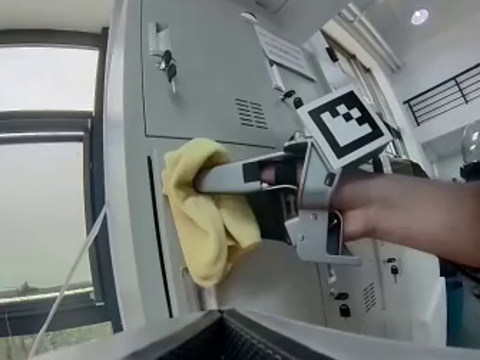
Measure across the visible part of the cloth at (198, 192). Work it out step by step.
Actual size ≈ 15.1 cm
Endpoints: (179, 148), (232, 268)
Size in pixels = sqrt((232 - 179)^2 + (268 - 148)^2) = 131 px
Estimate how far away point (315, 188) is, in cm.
17.3
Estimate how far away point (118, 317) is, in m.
0.785
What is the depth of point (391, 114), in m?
4.172
